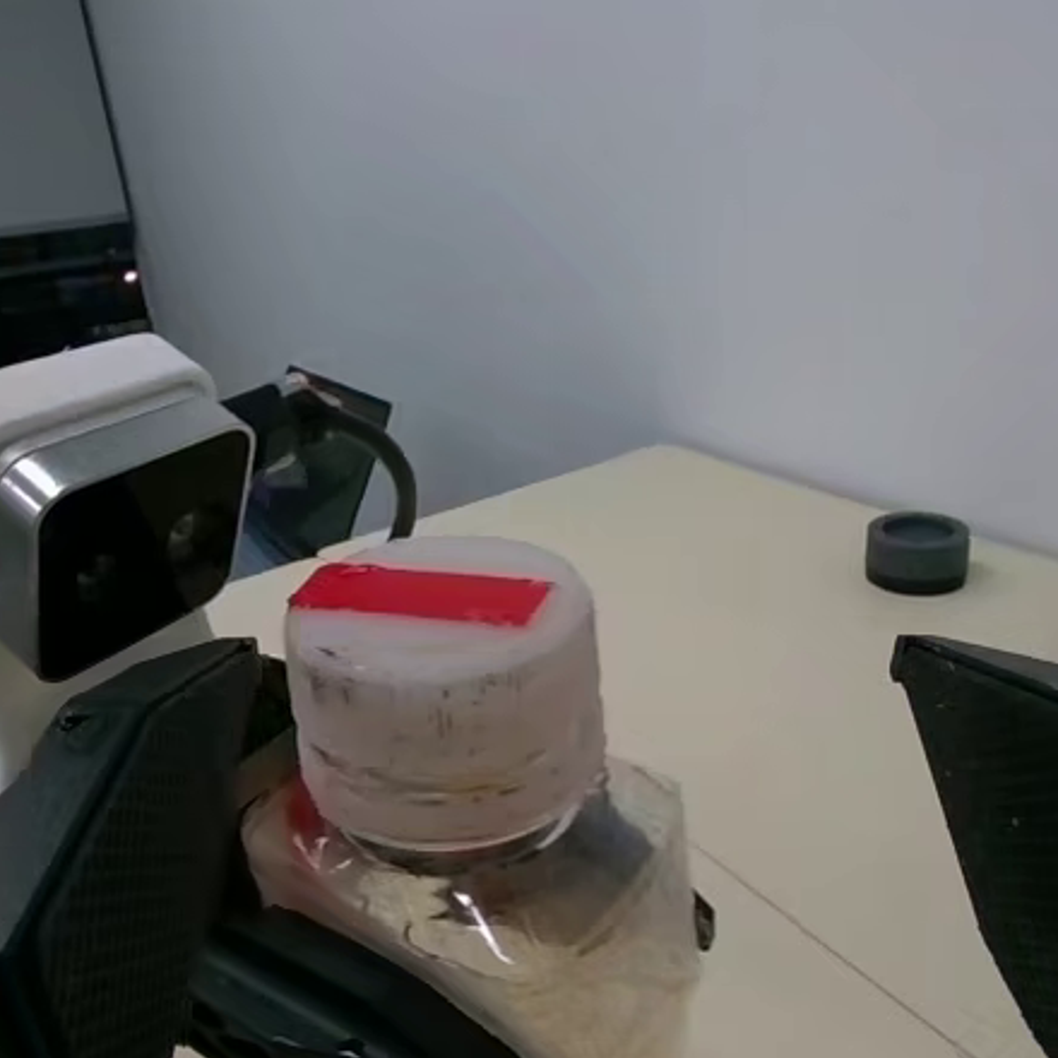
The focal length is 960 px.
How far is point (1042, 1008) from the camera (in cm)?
7.8
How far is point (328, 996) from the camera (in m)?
0.113
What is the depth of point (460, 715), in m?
0.097
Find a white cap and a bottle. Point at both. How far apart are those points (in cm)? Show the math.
White cap: pixel (453, 734), depth ≈ 9.8 cm
Bottle: pixel (458, 828), depth ≈ 10.5 cm
Gap in the image plane ≈ 1.1 cm
Depth gap = 10.5 − 9.8 = 0.7 cm
Distance = √(gap in the image plane² + depth gap²) = √(1.1² + 0.7²) = 1.3 cm
